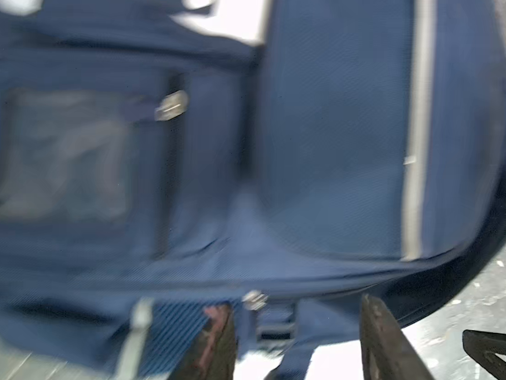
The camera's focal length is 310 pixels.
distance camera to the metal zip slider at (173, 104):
20.1 centimetres
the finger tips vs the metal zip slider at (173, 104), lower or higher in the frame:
Lower
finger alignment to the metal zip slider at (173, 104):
Left: 7.9 centimetres; up: 2.2 centimetres
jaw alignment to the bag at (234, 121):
Left: 3.9 centimetres; up: 1.3 centimetres
